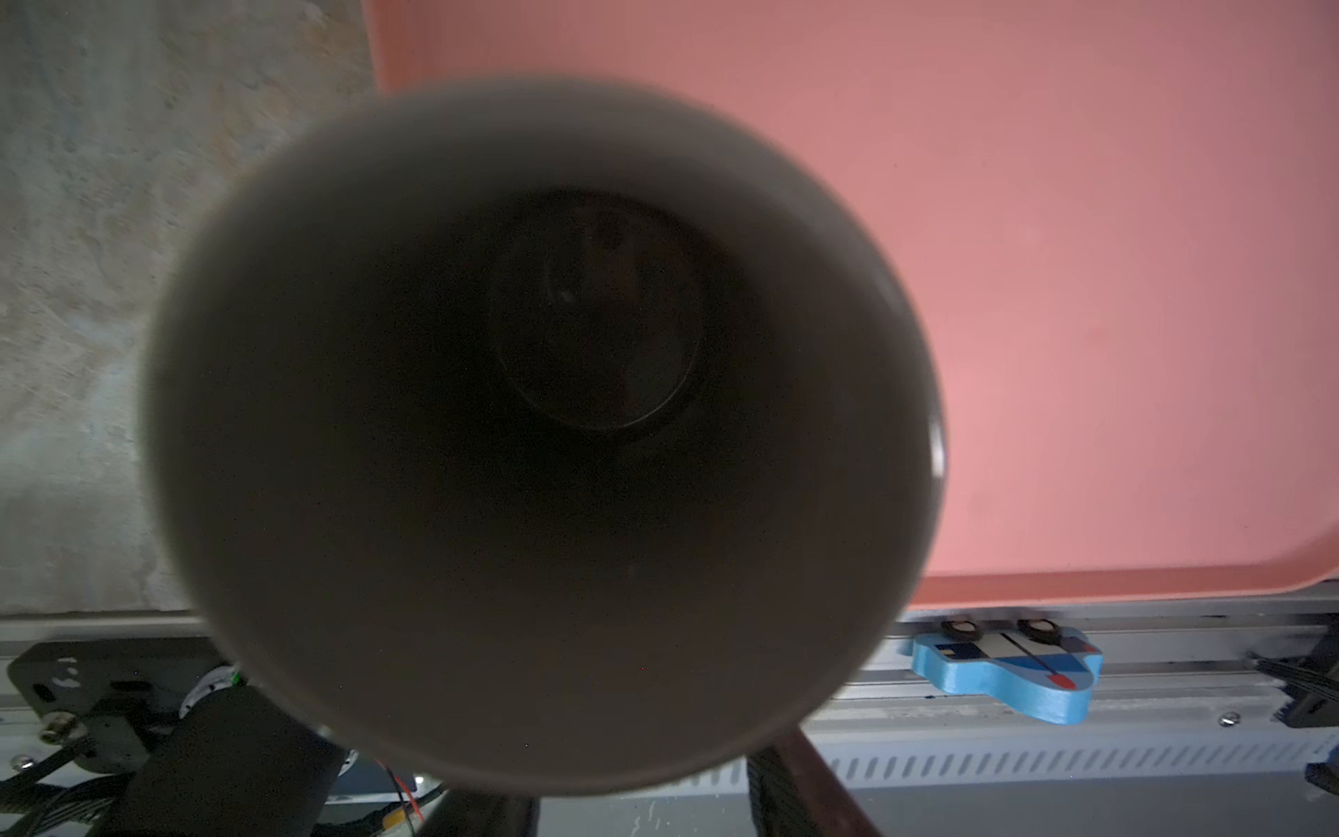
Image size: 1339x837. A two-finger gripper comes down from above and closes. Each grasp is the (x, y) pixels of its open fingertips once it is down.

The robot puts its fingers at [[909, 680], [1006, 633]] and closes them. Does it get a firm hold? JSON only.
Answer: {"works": false, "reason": "finger_hits_object"}

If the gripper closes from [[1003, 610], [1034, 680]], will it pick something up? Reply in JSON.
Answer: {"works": true}

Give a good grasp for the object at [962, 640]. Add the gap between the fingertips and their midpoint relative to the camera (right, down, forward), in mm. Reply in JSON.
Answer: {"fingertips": [[933, 702], [1099, 599]], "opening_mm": 83, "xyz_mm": [165, 93, 214]}

